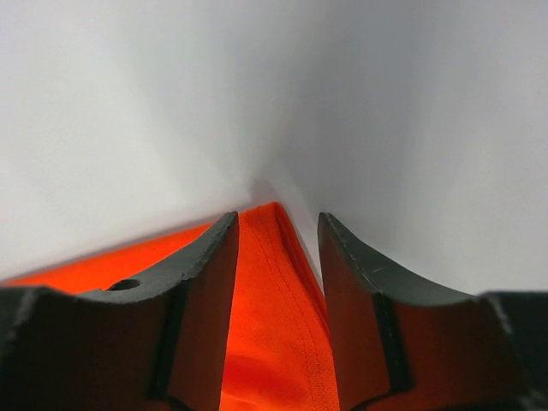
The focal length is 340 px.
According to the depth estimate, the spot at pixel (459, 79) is 124 mm from the camera.
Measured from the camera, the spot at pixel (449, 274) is 153 mm away.
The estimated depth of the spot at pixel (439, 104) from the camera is 129 mm.
